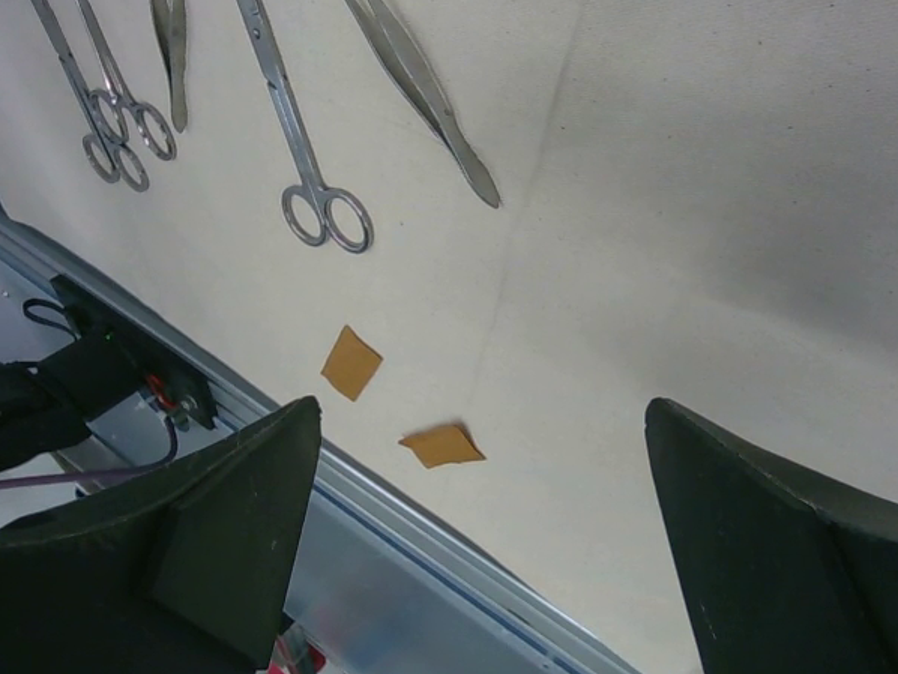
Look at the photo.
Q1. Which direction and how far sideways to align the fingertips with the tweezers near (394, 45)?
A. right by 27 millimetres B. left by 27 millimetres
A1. B

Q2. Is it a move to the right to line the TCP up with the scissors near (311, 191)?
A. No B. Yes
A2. A

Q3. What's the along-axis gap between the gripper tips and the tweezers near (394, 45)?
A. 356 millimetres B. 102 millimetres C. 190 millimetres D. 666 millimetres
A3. B

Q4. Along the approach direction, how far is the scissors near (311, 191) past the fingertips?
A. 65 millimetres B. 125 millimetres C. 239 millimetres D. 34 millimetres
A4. B

